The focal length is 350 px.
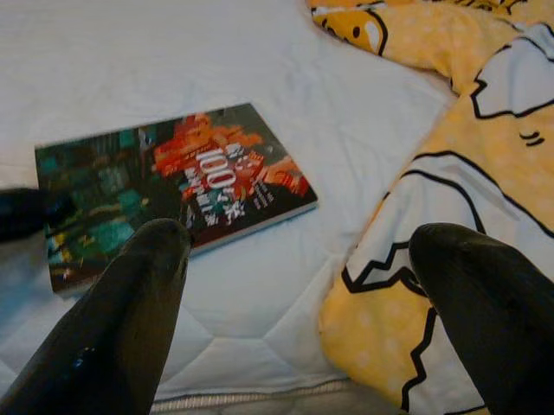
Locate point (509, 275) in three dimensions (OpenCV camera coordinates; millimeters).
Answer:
(45, 13, 68)

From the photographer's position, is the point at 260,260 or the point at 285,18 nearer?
the point at 260,260

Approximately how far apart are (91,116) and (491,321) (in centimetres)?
40.6

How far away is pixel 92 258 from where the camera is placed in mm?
265

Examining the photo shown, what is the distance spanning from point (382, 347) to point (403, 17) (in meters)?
0.410

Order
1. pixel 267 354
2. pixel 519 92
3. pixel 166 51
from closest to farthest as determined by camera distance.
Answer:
1. pixel 267 354
2. pixel 519 92
3. pixel 166 51

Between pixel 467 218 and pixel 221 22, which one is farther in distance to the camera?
pixel 221 22

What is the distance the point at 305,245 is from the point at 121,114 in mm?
247

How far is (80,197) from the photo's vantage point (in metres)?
0.294

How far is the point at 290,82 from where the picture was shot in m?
0.417

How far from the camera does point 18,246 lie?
0.922ft

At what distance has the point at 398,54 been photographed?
0.434 m

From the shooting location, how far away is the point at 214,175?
0.319 metres

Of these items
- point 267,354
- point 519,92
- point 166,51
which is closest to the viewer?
point 267,354

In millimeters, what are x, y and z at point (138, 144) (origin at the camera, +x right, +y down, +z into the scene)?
(-132, -58, 335)

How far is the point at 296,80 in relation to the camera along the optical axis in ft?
1.371

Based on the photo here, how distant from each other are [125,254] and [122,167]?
0.871 ft

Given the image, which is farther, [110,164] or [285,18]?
[285,18]

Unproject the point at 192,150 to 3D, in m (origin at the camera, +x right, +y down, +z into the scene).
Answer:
(-0.081, -0.053, 0.336)

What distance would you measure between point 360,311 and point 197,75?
327mm

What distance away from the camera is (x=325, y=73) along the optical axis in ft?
1.395

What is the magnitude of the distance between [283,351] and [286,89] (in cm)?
28.2

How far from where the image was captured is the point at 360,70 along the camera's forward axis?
1.403 ft
